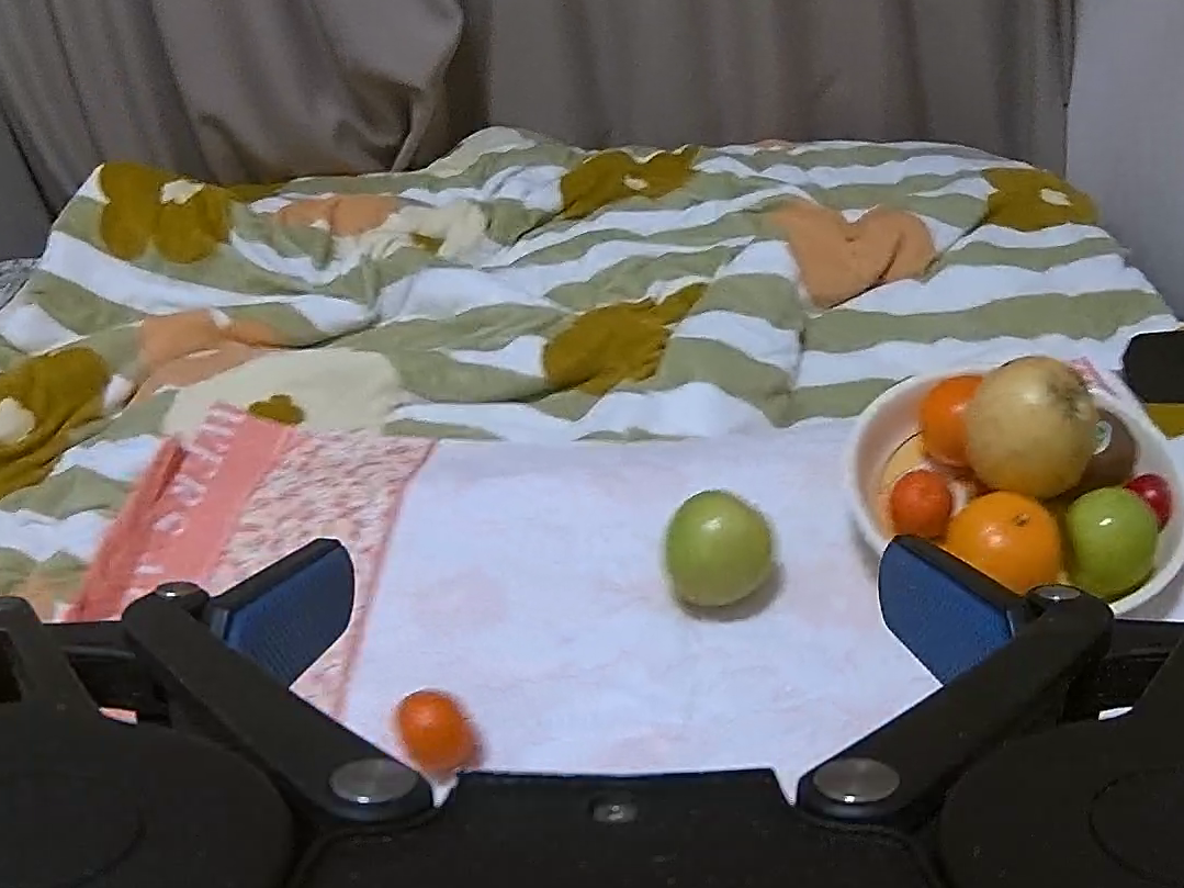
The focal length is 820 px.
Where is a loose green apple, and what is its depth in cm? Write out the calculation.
Position in the image: (719, 547)
Edges: (662, 562), (774, 543)
Span in the image = sqrt((774 - 662)^2 + (562 - 543)^2) = 114 px
Real span: about 5.4 cm
Distance = focal length * real span / span in the image = 820 * 5.4 / 114 = 38.8 cm
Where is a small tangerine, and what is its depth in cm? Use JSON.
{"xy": [436, 728], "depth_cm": 31.6}
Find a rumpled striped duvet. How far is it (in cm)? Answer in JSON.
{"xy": [450, 276], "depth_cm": 103.3}
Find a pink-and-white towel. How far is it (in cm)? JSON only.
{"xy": [571, 561], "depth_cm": 42.9}
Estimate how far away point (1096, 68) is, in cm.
116.4
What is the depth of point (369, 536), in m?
0.459
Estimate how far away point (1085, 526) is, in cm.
34.1
